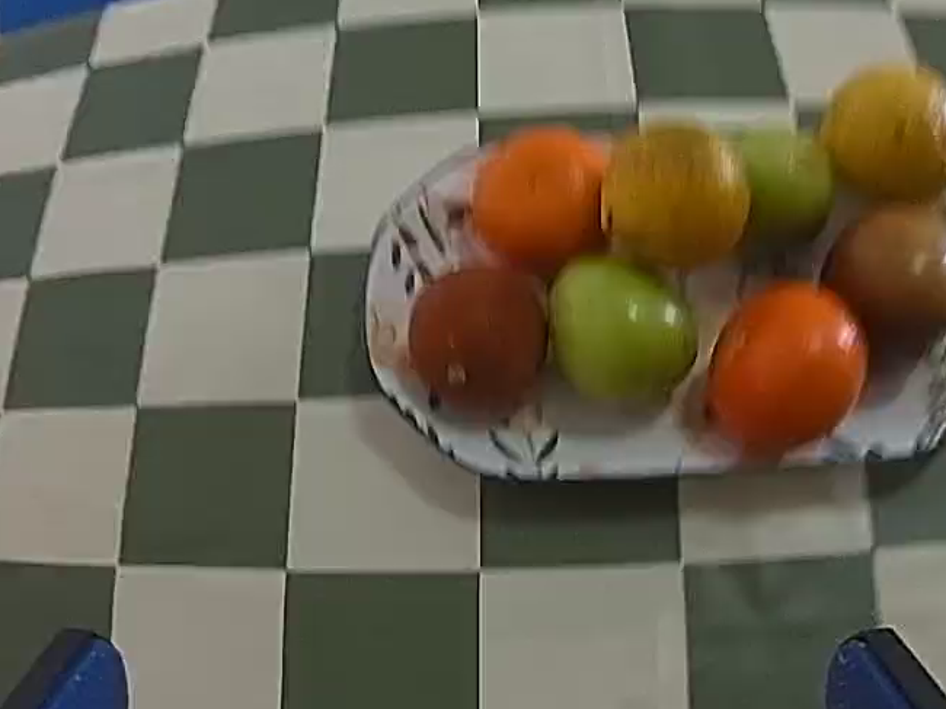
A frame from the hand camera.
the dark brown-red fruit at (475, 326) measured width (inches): 2.0
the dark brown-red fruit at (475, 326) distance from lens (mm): 321
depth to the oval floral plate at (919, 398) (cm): 33.4
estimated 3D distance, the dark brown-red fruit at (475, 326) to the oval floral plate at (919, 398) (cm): 18.5
